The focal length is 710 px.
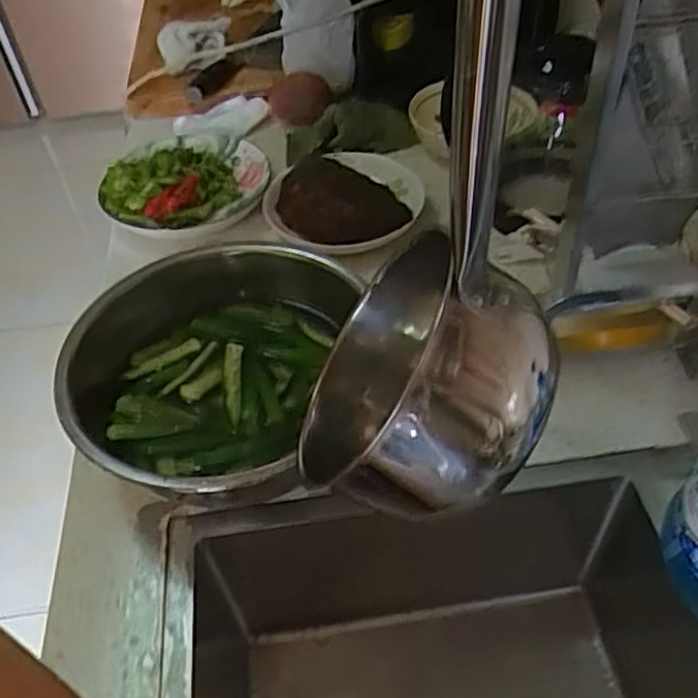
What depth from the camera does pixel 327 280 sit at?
0.654m

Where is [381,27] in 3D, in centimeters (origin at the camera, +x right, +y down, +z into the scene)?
(3.8, -38.0, 83.5)

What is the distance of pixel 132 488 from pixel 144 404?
71 millimetres

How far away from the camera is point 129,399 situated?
1.954ft

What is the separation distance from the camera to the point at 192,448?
0.564m

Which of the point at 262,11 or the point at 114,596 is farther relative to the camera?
the point at 262,11

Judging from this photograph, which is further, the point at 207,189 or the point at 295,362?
the point at 207,189

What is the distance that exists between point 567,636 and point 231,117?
73.7 centimetres

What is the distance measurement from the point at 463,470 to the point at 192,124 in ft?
2.469

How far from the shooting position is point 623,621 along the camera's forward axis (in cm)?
77.8

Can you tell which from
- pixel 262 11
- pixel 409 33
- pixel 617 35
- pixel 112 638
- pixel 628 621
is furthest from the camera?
pixel 262 11

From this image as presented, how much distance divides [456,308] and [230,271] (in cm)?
36.8

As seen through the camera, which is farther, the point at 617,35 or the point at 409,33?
the point at 409,33

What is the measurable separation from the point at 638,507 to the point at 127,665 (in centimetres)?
40.8

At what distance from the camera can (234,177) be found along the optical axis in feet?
2.746

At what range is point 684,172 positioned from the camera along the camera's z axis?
0.520m

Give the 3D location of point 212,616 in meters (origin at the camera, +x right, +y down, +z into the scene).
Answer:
(-0.124, 0.243, 0.642)

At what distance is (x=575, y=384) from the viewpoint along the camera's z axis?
0.611 metres

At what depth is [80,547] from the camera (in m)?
0.561

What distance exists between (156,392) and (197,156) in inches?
14.77

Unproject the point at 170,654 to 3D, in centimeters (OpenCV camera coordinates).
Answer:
(-12.4, 21.3, 49.2)

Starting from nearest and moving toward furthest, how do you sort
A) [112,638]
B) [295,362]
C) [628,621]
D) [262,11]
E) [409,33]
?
1. [112,638]
2. [295,362]
3. [628,621]
4. [409,33]
5. [262,11]

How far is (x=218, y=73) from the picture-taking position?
0.951m
